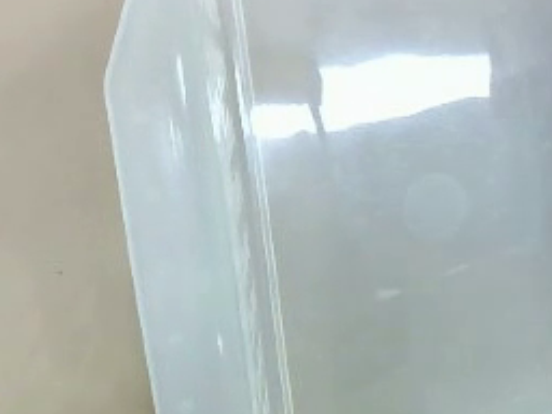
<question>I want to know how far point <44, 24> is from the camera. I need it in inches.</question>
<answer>about 7.5 in</answer>
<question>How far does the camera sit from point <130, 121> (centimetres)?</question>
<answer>about 9.7 cm</answer>
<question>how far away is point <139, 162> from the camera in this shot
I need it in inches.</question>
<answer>about 3.8 in</answer>
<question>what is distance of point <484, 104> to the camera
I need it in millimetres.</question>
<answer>about 192 mm</answer>
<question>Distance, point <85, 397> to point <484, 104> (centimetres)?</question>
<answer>about 13.1 cm</answer>
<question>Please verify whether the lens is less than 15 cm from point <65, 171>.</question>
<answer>no</answer>
